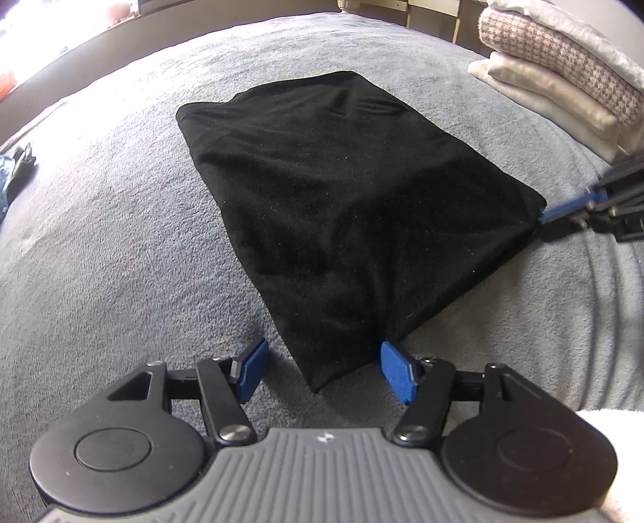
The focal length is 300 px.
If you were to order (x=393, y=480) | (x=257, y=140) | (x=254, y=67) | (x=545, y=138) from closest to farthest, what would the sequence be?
(x=393, y=480) → (x=257, y=140) → (x=545, y=138) → (x=254, y=67)

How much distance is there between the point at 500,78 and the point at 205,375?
57.4 cm

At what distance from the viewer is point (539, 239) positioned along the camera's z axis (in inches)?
7.87

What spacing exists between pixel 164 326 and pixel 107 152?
279 millimetres

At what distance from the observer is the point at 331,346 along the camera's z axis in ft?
0.489

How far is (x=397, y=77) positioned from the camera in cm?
37.2

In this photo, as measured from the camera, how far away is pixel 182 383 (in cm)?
8.4

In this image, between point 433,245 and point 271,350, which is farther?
point 433,245

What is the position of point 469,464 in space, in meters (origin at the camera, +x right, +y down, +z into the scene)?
(0.030, 0.039, 0.046)

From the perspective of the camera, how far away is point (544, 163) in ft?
0.870

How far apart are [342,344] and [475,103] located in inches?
15.44

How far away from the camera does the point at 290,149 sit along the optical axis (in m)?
0.235

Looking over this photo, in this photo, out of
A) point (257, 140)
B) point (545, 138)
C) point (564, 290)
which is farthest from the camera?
point (545, 138)

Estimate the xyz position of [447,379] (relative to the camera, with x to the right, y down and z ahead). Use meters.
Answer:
(0.039, 0.034, 0.084)

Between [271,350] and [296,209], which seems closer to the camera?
[271,350]

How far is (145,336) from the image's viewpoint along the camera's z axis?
15.8cm

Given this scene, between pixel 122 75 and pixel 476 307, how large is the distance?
34.16 inches

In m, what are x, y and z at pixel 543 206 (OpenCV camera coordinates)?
(0.193, -0.056, 0.205)

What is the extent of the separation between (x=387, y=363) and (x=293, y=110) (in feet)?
0.843

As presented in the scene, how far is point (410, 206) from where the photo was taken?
0.202 metres

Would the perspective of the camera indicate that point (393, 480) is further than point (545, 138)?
No

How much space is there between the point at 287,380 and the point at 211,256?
95 mm

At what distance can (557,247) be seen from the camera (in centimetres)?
19.7
